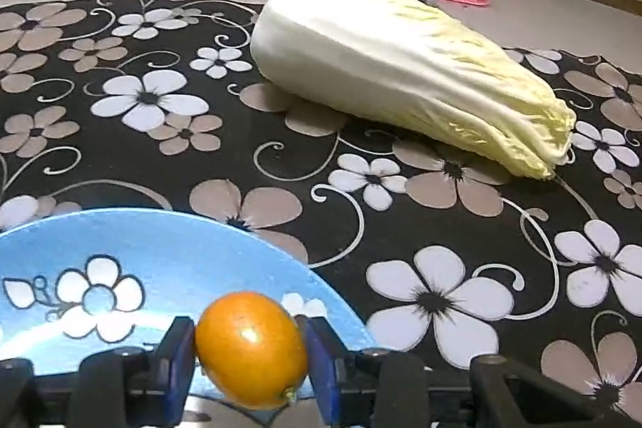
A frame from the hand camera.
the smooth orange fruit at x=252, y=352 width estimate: 3.2 cm
